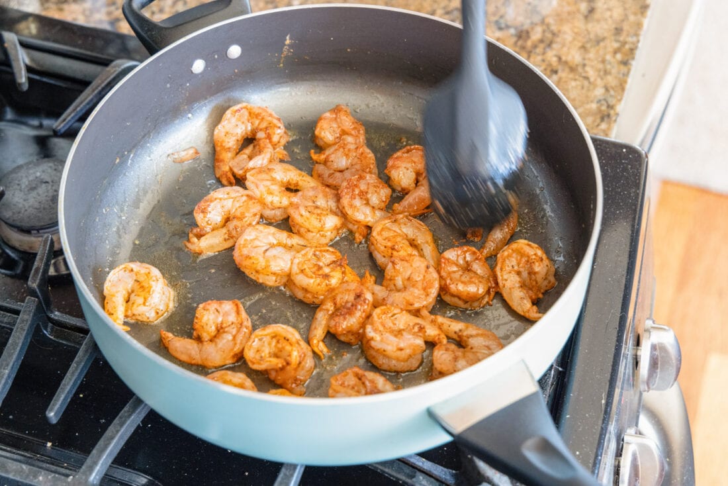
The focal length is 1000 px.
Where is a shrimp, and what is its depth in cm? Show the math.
Location: (212, 335)
Endpoints: (173, 355), (248, 317)
Size in the image = √((248 − 173)² + (355 − 317)²) = 84 px
Real size ≈ 5.0 cm
Depth = focal length × real size ÷ size in the image = 1000 × 5.0 ÷ 84 = 59.5 cm
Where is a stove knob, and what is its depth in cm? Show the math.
Location: (658, 357)
Endpoints: (657, 389), (659, 324)
Size in the image = √((659 − 657)² + (389 − 324)²) = 65 px
Real size ≈ 3.9 cm
Depth = focal length × real size ÷ size in the image = 1000 × 3.9 ÷ 65 = 60.0 cm
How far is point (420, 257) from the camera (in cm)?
62.8
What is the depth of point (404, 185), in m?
0.682
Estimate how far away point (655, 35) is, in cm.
76.4
